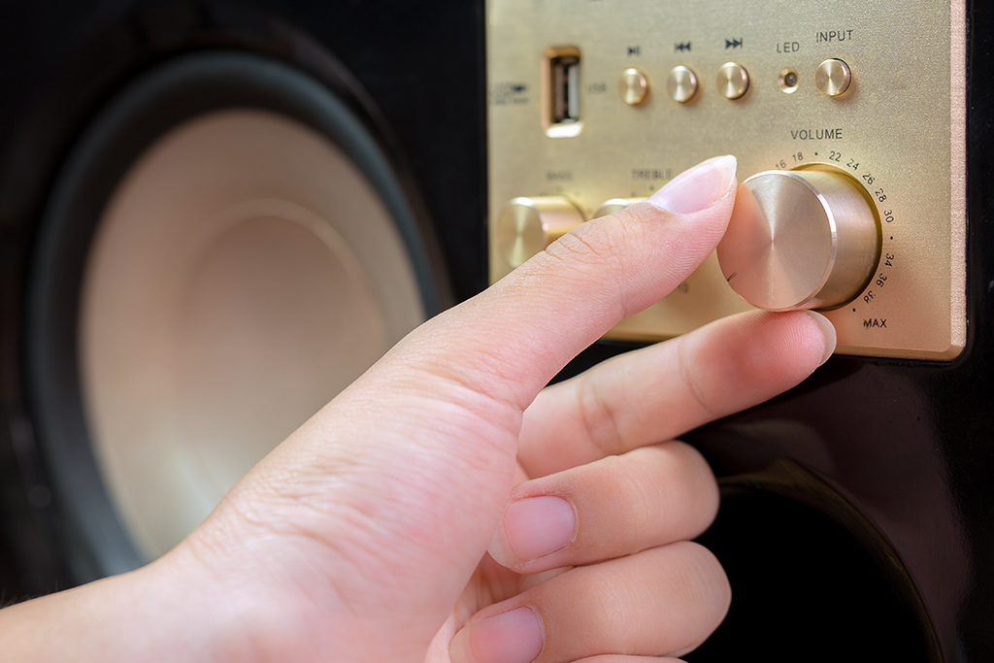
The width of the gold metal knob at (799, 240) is 3 centimetres.
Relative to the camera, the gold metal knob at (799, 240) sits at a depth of 24 centimetres.
